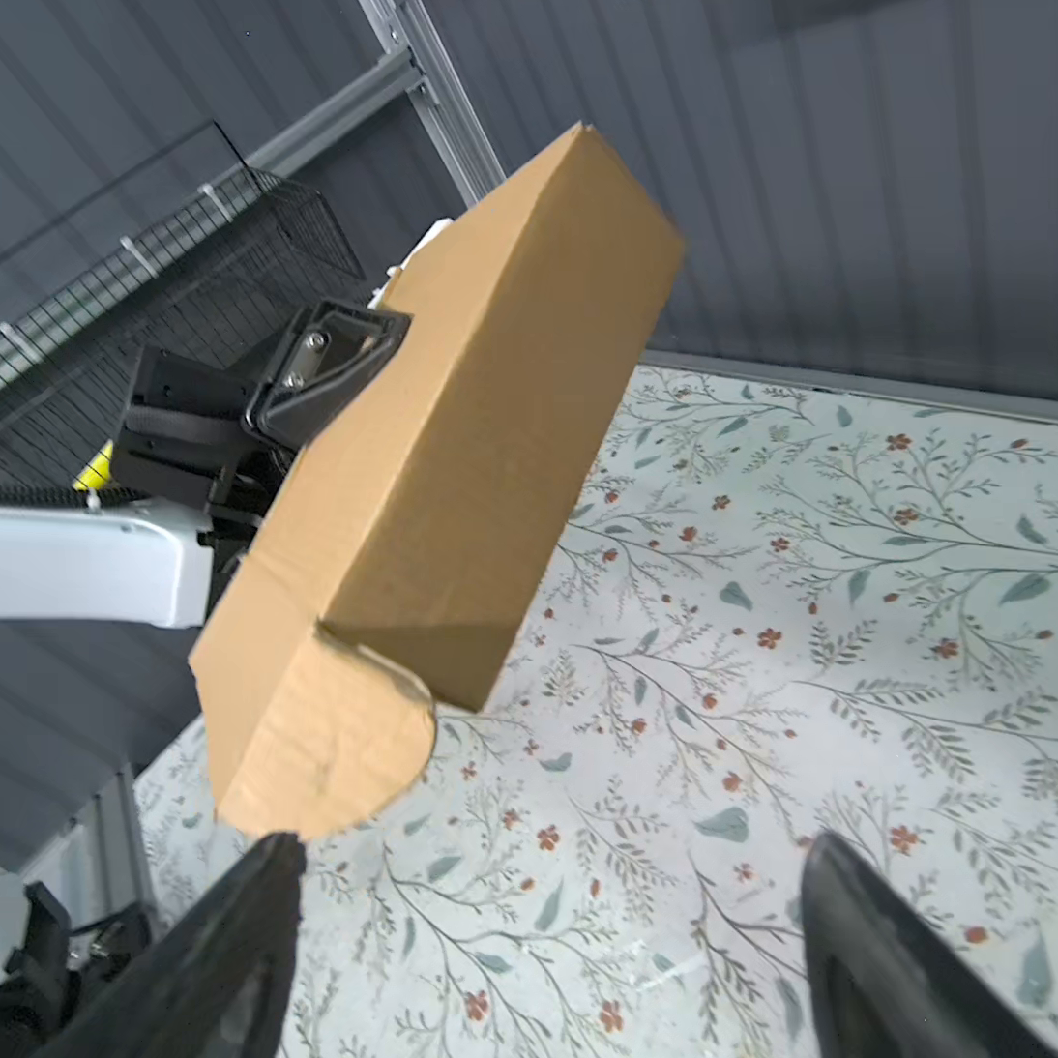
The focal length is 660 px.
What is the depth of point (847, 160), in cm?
49.6
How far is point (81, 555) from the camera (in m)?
0.338
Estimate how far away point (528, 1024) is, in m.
0.375
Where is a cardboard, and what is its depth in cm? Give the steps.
Pixel: (367, 617)
Edge pixels: (254, 833), (617, 158)
Apparent size = sqrt((617 - 254)**2 + (833 - 158)**2) = 766 px
Real size ~ 19.4 cm
Depth = focal length * real size / apparent size = 660 * 19.4 / 766 = 16.7 cm
